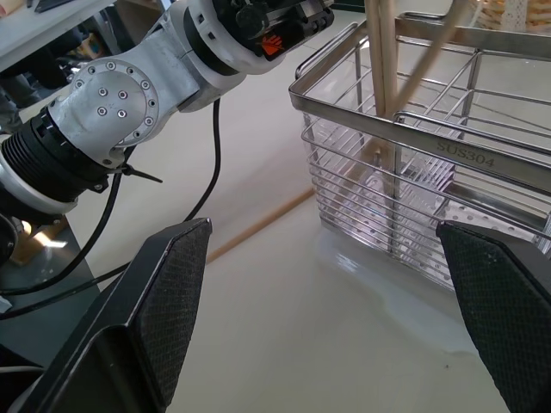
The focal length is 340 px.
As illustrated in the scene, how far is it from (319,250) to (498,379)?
215 mm

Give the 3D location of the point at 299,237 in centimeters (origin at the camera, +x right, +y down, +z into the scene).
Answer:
(2.3, 2.8, 29.9)

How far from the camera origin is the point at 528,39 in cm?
16.7

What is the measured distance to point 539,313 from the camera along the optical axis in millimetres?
64

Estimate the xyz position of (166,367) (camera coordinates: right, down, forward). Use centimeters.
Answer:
(-2.1, 3.2, 6.7)

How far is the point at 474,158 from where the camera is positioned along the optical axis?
13.4cm

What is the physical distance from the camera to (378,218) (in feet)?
0.79

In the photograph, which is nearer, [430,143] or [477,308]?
[477,308]

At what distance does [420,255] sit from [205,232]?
195mm

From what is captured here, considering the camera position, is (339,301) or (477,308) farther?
(339,301)

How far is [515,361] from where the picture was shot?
0.07m

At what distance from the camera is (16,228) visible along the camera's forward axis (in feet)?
0.77

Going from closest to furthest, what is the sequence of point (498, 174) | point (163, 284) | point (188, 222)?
point (163, 284)
point (188, 222)
point (498, 174)

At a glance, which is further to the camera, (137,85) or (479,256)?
(137,85)

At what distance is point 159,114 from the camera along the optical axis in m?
0.22

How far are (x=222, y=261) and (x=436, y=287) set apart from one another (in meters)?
0.17

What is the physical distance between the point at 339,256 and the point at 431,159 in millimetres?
137

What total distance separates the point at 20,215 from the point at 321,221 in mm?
226

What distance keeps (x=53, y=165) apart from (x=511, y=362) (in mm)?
252

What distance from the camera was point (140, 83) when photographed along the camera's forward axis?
0.696 feet

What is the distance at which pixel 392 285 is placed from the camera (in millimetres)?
252

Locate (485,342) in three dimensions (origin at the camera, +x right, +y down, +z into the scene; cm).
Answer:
(4.8, 3.1, 7.6)

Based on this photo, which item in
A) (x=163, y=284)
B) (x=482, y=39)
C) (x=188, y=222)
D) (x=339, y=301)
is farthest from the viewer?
(x=339, y=301)
